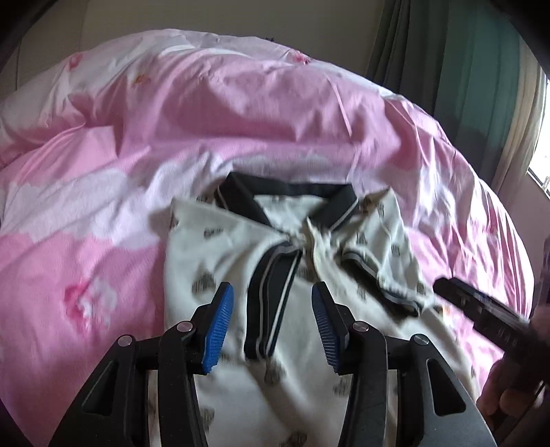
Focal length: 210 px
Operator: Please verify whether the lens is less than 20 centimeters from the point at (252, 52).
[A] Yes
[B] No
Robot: [B]
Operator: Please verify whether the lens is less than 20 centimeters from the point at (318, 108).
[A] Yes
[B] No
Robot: [B]
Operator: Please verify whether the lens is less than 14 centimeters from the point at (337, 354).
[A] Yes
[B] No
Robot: [A]
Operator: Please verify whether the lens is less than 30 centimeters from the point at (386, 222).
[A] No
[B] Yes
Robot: [B]
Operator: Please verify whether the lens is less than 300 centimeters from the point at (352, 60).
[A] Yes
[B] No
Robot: [A]
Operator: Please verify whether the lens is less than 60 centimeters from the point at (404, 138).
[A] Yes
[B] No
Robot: [A]
